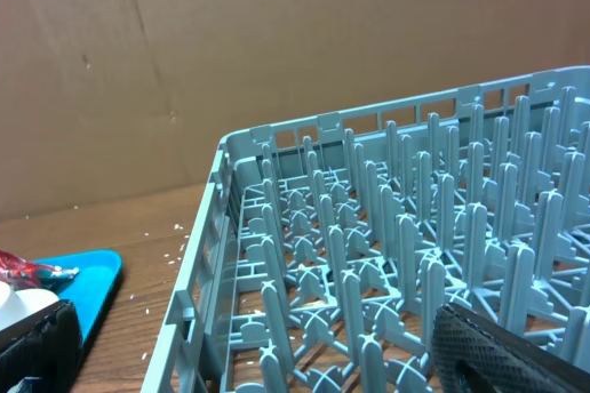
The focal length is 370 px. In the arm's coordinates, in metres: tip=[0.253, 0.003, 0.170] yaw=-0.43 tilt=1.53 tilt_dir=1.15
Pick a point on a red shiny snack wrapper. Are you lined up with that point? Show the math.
Red shiny snack wrapper: at (13, 271)
Going straight down, the gripper lands: below the image
Offset right in the image: about -0.314 m
Offset up in the image: about 0.262 m
Image right, in the arm's axes = (cos(yaw), sin(yaw)) = (cos(-0.43), sin(-0.43)) = (0.909, -0.417)
Image up, in the arm's axes = (-sin(yaw), cos(yaw)) = (0.417, 0.909)
Move = offset right * image right + offset up * image up = -0.314 * (0.909, -0.417) + 0.262 * (0.417, 0.909) = (-0.176, 0.369) m
Goal = tip + move = (0.253, 0.003) + (-0.176, 0.369) = (0.077, 0.372) m
Distance to move = sqrt((-0.176)^2 + 0.369^2) = 0.409 m
Lined up (within 0.02 m)? 0.409 >= 0.02, so no
